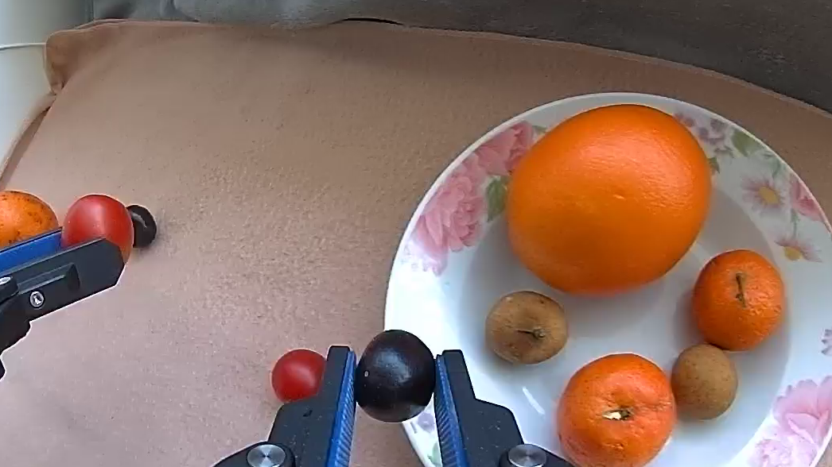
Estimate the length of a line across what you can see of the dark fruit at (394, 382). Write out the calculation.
Real size ≈ 2.3 cm
Edge pixels: (391, 421), (399, 331)
Size in the image = √((399 − 391)² + (421 − 331)²) = 90 px
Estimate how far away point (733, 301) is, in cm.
13.3
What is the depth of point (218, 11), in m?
0.31
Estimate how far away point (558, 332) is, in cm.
15.9
